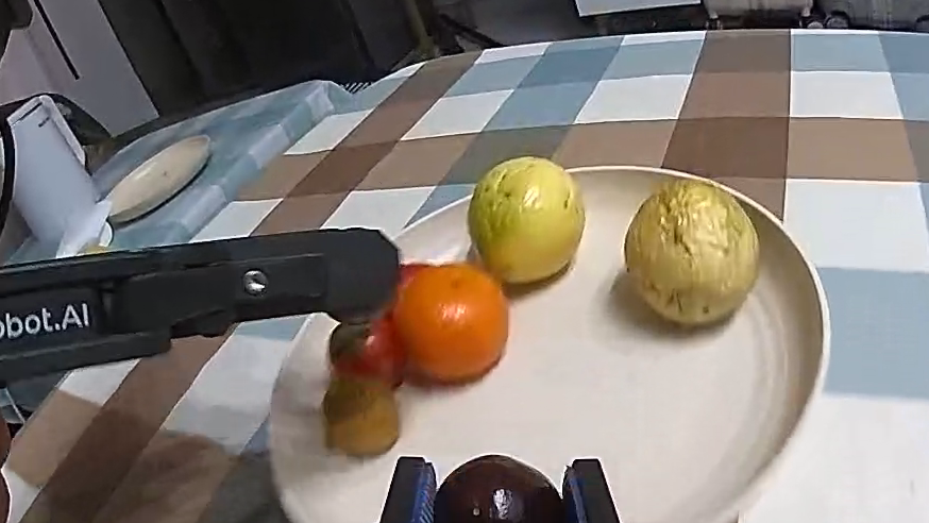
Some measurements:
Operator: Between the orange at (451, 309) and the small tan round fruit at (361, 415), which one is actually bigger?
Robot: The orange.
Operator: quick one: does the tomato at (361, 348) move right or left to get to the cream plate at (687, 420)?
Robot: Right.
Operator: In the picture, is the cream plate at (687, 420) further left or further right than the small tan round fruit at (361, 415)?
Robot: Right.
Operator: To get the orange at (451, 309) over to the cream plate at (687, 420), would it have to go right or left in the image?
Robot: Right.
